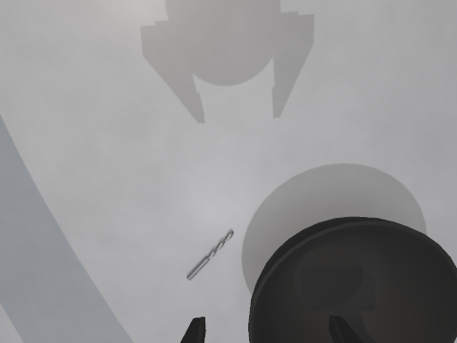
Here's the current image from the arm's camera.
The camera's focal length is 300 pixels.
(1) With depth held fixed, what translation aligns the gripper with point <63, 75>? Answer in centimeters. Count right and up as positive.
Solution: (-15.9, +11.1)
(2) Measure the gap from the fingertips to the drill bit. Answer in centimeters.
Solution: 17.0
(3) Tell me the up/down offset of point <60, 91> relative to the end effector's line of sight in the wrist image. Answer in centimeters. Use signs: + is up.
Solution: +9.8
(4) In the tool frame, what's the up-or-down component of the offset to point <126, 339> from the tool axis? Answer in centimeters. Positive means up.
Solution: -15.6
(5) From where this photo was taken, how far away is the bowl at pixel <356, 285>? Answer in centimeters.
Solution: 30.7
